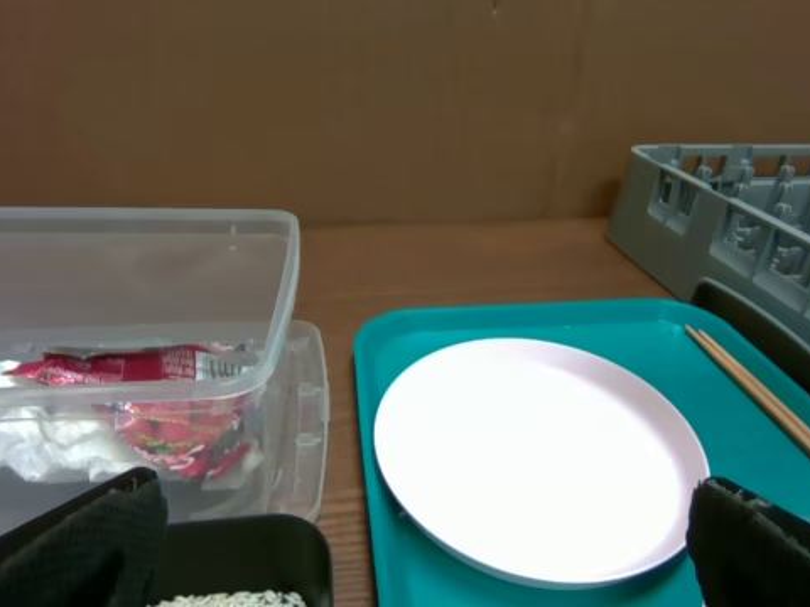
- Please find the distance between the teal tray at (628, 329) and the gripper's fingertips. Use cm. Answer in JSON.
- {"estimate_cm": 39.4}
- How far off are the gripper fingertips from the large white plate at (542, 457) in cm? Answer in JSON.
- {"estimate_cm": 24.1}
